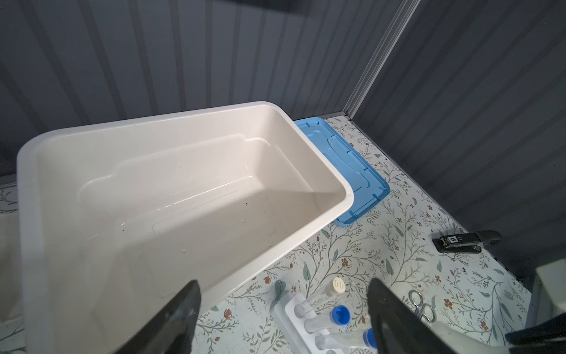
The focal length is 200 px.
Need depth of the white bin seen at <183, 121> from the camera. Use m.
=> 0.288 m
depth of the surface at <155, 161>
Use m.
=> 0.301 m
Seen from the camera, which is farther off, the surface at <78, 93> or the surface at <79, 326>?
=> The surface at <78, 93>
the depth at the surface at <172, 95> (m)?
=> 0.418 m
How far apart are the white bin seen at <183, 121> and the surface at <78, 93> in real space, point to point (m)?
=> 0.208 m
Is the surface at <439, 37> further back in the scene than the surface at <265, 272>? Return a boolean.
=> True
